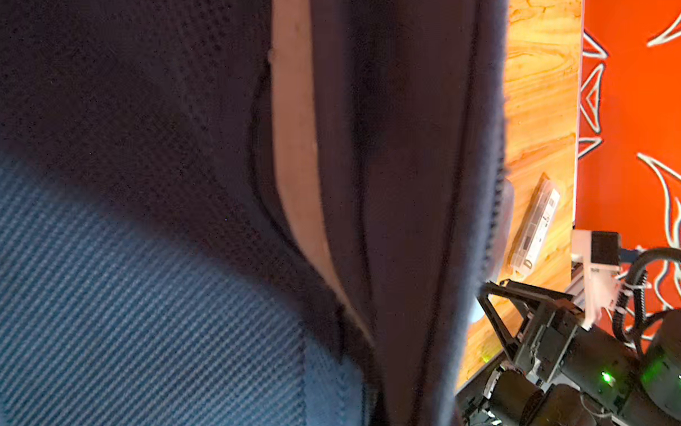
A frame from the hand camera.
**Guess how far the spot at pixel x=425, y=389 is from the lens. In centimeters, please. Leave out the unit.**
7.0

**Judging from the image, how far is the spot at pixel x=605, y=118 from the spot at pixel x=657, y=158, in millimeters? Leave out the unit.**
99

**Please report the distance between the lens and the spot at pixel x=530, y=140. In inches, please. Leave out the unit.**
18.4

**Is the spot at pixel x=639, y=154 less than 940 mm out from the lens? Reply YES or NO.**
YES

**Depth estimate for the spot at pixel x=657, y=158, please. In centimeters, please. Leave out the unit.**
51.5

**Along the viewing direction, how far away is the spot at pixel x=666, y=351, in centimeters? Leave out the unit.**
25.1

